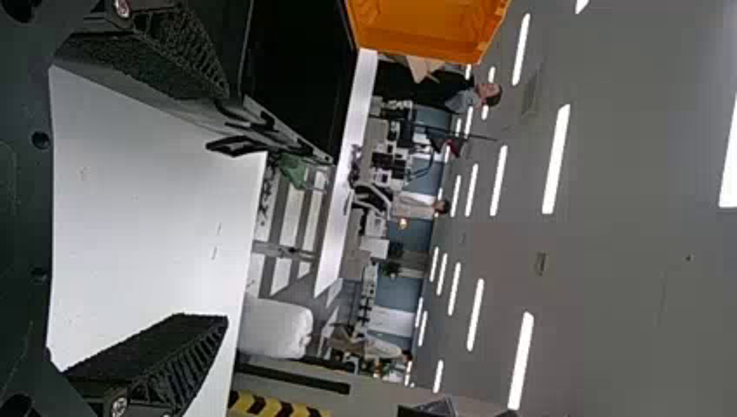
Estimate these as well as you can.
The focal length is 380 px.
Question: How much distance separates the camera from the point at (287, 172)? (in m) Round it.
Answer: 2.7

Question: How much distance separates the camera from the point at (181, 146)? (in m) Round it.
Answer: 0.4

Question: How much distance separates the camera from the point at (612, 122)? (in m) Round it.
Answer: 3.3

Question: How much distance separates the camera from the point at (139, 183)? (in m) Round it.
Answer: 0.4

